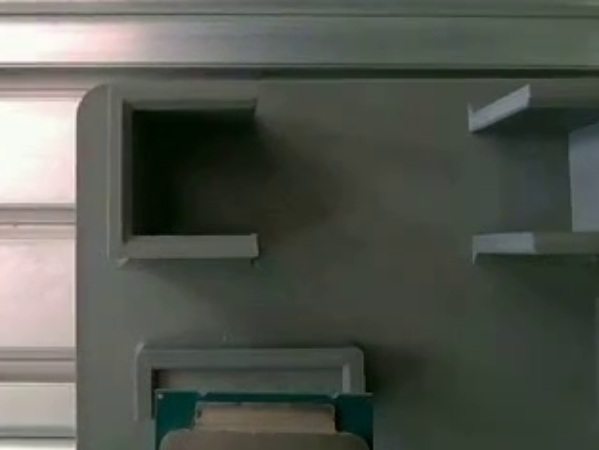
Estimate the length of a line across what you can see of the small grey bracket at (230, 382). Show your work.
Physical size ~ 5.8 cm
Edges: (134, 382), (364, 382)
Size in pixels = 364 - 134 = 230 px
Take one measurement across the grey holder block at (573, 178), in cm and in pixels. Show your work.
Physical size ~ 3.7 cm
Edges: (572, 90), (574, 253)
Size in pixels = sqrt((574 - 572)**2 + (253 - 90)**2) = 163 px
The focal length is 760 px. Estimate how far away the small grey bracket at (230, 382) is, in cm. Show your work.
Depth = focal length * physical size / size in pixels = 760 * 5.8 / 230 = 19.2 cm
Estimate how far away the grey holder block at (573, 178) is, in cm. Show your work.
Depth = focal length * physical size / size in pixels = 760 * 3.7 / 163 = 17.3 cm
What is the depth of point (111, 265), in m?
0.205
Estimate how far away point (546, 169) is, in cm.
20.7
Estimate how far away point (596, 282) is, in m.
0.206
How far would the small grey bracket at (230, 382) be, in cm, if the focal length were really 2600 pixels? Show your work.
Depth = focal length * physical size / size in pixels = 2600 * 5.8 / 230 = 65.6 cm
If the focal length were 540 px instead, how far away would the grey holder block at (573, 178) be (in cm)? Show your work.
Depth = focal length * physical size / size in pixels = 540 * 3.7 / 163 = 12.3 cm
